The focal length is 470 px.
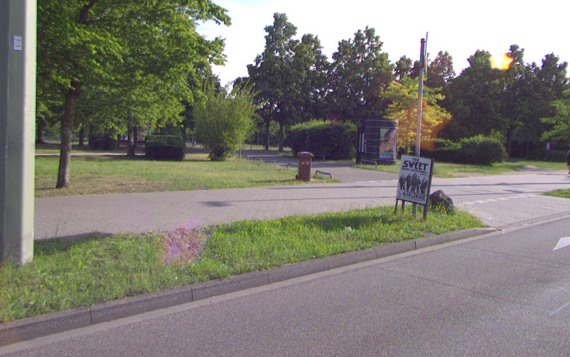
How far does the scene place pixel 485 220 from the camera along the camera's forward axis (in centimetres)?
993

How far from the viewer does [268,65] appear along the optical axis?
49.3 m

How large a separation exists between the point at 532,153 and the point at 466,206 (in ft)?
175

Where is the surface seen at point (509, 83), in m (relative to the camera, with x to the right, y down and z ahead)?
(26.74, -10.98, 56.58)

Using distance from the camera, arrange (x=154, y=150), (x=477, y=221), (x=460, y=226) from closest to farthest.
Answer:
(x=460, y=226) < (x=477, y=221) < (x=154, y=150)

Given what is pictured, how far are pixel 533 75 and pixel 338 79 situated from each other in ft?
72.2

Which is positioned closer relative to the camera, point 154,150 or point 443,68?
point 154,150

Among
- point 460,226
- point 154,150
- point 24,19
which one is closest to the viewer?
point 24,19

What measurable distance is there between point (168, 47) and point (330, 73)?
153 ft

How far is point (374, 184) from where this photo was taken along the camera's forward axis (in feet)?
49.1

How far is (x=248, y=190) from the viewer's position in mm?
11834

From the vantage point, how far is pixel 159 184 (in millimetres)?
12283

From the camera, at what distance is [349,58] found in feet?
166

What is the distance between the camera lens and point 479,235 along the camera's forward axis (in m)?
8.62

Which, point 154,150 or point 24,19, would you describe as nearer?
point 24,19

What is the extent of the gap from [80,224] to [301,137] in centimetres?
2997

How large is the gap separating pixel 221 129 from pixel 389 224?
20.6m

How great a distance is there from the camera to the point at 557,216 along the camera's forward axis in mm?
11276

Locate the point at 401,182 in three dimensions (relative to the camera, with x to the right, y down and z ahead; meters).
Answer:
(2.29, 0.06, 9.35)

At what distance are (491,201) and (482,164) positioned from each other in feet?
66.8

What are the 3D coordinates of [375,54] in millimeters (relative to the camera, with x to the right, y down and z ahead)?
(10025, -13246, 51894)

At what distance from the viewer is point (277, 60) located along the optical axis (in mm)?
46769

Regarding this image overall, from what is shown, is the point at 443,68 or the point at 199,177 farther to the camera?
the point at 443,68
